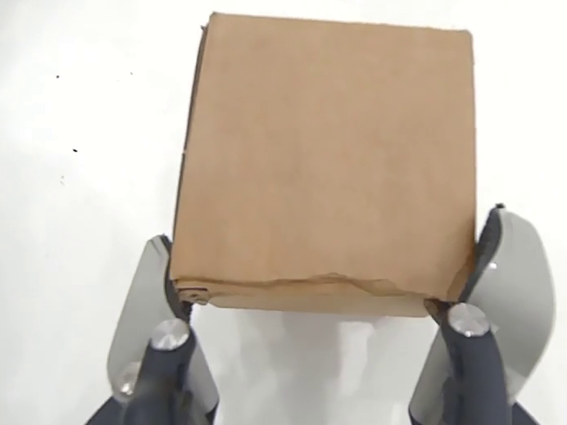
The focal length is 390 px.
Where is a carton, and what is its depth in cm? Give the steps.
Location: (330, 157)
Edges: (182, 157), (475, 177)
Apparent size = √((475 - 182)² + (177 - 157)²) = 294 px
True size ≈ 7.4 cm
Distance = focal length · true size / apparent size = 390 · 7.4 / 294 = 9.8 cm
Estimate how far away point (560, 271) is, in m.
0.18
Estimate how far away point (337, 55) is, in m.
0.10
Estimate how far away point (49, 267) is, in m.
0.18
